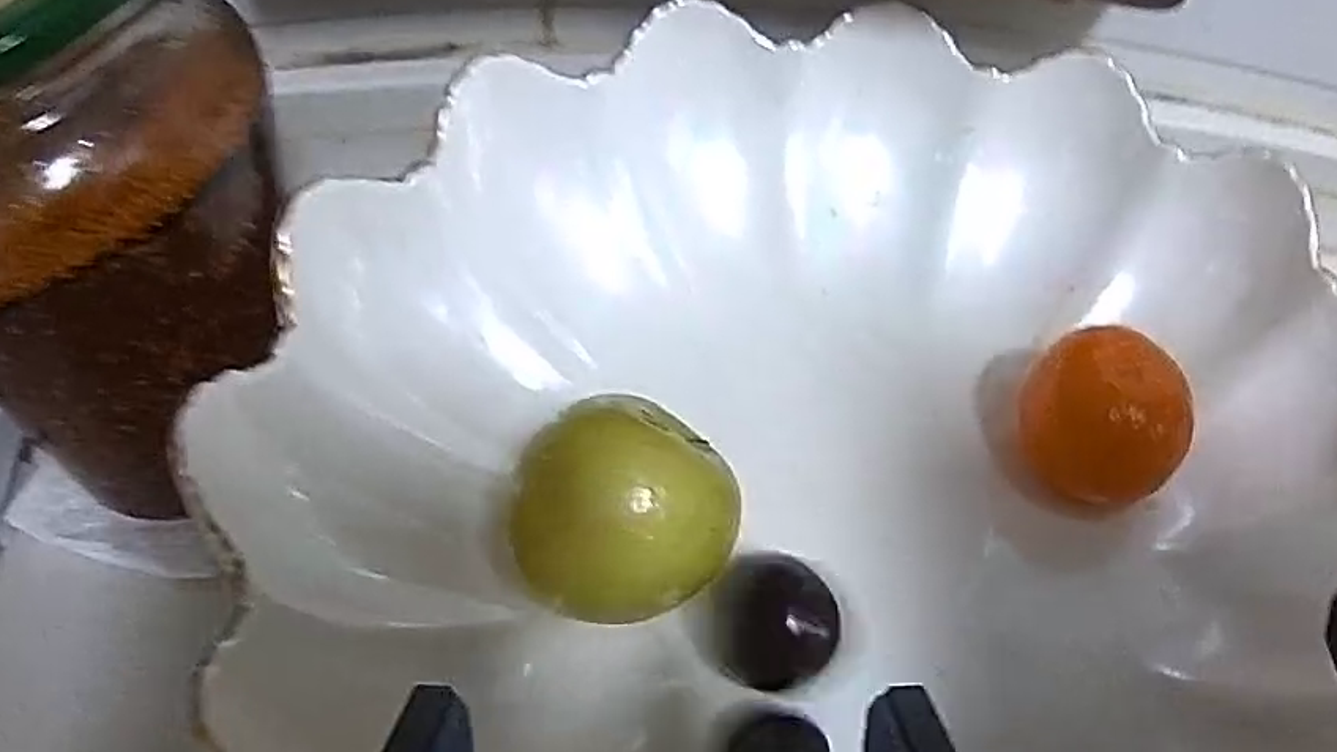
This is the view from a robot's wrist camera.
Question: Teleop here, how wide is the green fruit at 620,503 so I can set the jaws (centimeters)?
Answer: 4.5 centimetres

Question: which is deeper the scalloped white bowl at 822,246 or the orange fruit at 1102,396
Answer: The scalloped white bowl

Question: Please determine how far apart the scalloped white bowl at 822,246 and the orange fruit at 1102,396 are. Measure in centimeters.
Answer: 9.7 centimetres

